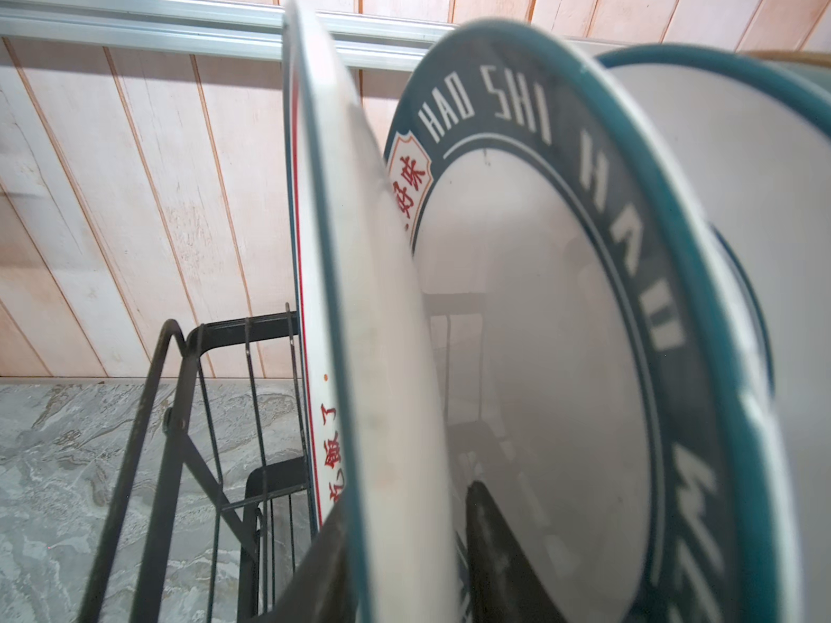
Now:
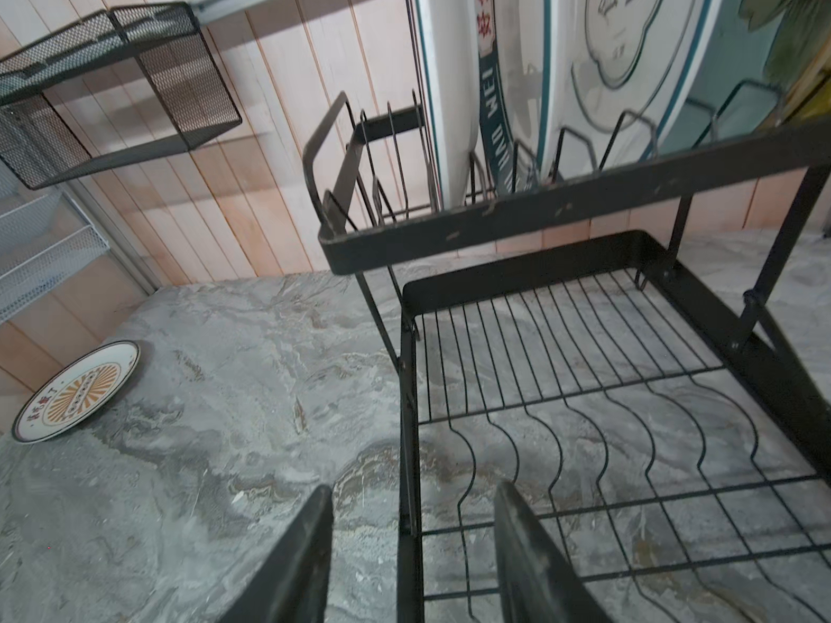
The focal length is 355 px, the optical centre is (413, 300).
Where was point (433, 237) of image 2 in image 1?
moved
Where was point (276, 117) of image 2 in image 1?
[52, 179]
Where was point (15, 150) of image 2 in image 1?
out of view
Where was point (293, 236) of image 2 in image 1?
[72, 331]
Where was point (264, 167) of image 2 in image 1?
[21, 239]
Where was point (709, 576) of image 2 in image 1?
out of view
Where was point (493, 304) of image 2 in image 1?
hidden
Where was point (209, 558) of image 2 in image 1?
out of view
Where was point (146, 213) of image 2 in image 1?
out of view
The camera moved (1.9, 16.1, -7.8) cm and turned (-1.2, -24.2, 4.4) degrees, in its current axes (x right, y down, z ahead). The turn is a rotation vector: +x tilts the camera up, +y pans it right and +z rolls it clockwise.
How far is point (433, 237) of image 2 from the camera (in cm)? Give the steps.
Match in image 1: it moved, so can't triangulate
Estimated depth ≈ 15.1 cm
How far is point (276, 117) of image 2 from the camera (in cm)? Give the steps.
Match in image 1: (52, 179)
Lens distortion: small, but non-square pixels can throw off triangulation
Estimated depth ≈ 53.3 cm
